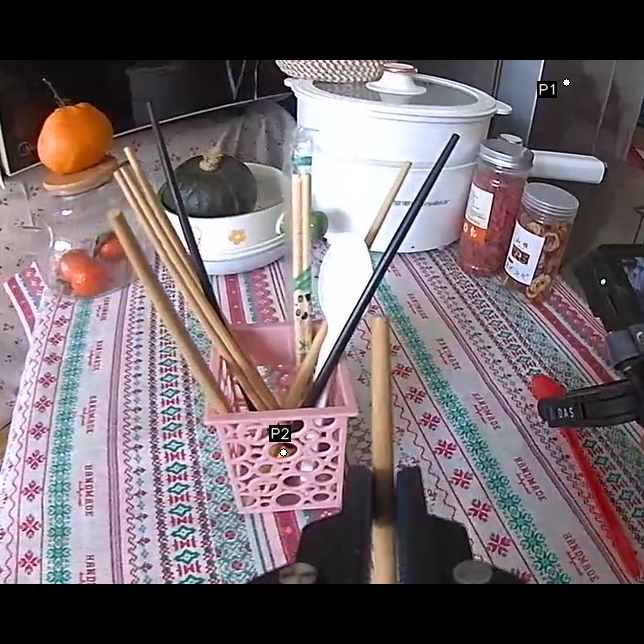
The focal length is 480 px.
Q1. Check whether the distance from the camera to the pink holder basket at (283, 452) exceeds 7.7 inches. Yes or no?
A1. Yes.

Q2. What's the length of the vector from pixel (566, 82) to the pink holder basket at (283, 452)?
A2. Around 28.9 inches.

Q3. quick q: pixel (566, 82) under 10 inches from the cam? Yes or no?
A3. No.

